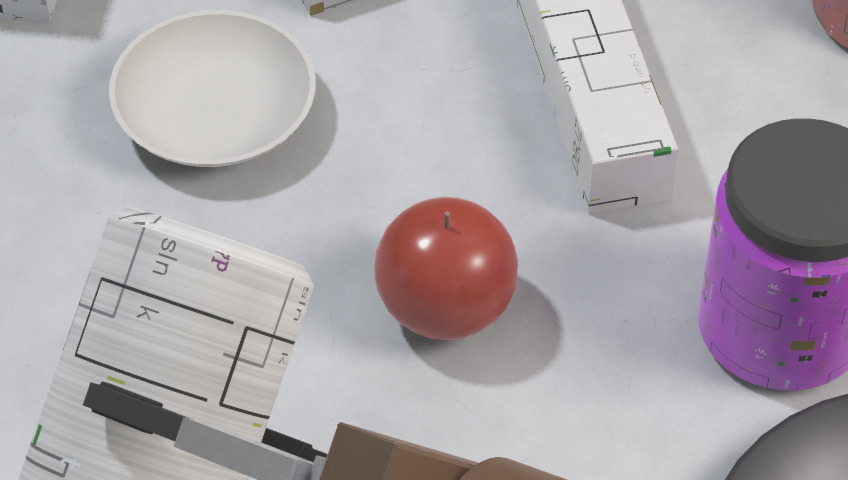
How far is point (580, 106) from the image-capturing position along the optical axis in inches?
47.24

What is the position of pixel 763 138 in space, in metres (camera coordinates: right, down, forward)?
(0.154, -0.046, 1.090)

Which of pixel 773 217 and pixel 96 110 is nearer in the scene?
pixel 773 217

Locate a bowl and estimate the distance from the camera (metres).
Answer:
(212, 88), 1.256 metres

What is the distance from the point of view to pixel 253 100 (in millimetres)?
1250

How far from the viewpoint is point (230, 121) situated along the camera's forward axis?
1242mm

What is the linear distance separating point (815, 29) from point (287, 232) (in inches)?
12.27

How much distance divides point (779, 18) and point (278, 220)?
30.0 cm

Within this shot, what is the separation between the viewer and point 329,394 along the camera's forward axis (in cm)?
114.1

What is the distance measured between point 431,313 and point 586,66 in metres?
0.174

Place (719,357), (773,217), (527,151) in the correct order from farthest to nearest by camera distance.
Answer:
1. (527,151)
2. (719,357)
3. (773,217)

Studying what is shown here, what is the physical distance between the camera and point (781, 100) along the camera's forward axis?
1257 millimetres

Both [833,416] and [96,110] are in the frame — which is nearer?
[833,416]

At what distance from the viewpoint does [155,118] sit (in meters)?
1.241

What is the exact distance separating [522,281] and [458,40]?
0.539 feet

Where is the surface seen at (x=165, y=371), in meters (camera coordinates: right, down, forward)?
(-0.097, 0.049, 0.902)

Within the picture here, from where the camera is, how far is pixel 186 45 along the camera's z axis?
1.265 meters

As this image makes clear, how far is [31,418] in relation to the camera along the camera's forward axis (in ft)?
3.714
